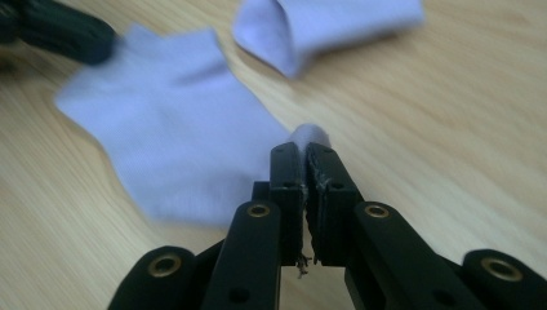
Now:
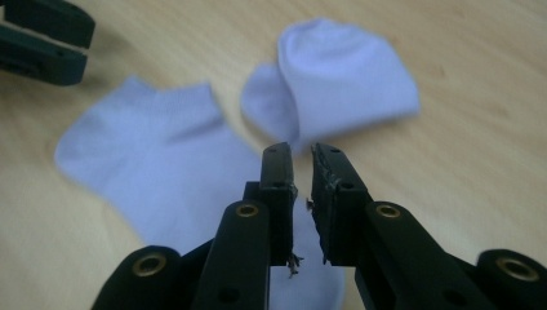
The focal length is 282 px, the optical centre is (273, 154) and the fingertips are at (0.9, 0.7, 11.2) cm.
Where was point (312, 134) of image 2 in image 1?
[308, 50]
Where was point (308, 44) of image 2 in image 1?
out of view
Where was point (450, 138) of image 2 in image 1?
[462, 50]
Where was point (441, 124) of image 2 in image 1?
[450, 37]
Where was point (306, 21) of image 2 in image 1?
out of view
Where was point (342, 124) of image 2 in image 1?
[338, 33]
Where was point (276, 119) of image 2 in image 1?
[271, 46]
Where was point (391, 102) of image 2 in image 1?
[391, 9]
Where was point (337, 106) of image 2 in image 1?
[331, 16]
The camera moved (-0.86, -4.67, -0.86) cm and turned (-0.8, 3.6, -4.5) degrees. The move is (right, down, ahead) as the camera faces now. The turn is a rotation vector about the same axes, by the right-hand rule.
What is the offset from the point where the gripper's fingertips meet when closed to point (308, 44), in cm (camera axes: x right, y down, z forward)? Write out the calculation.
In image 1: out of view, so can't triangulate
Depth by eye ≈ 18.8 cm
Right of the camera = (x - centre x) · depth / focal length = (308 - 273) · 18.8 / 282 = 2.3 cm
Down from the camera = (y - centre y) · depth / focal length = (44 - 154) · 18.8 / 282 = -7.3 cm
Offset = (right, down, depth) - fingertips = (2.3, -7.3, 18.8) - (0.9, 0.7, 11.2) = (1.4, -8.0, 7.6) cm
Between the fingers? no
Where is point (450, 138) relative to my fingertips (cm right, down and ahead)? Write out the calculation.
In image 1: (462, 50)
Lens distortion: small
Without the rotation = (462, 50) rotated by (0.8, -3.6, 4.5) degrees = (445, 64)
Disparity in y = 64 - 138 = -74 px
Pixels from centre = 64 - 154 = -90 px
Depth = (focal length · move down - pixels from centre · move ahead) / disparity = (282 · (-4.67) - (-90) · (-0.86)) / (-74) = (-1316.94 - 77.4) / (-74) = -1394.34 / (-74) = 18.8 cm
Right of the camera ≈ 12.0 cm
Down from the camera ≈ -1.1 cm
Offset = (right, down, depth) - fingertips = (12.0, -1.1, 18.8) - (0.9, 0.7, 11.2) = (11.1, -1.8, 7.6) cm
Between the fingers? no
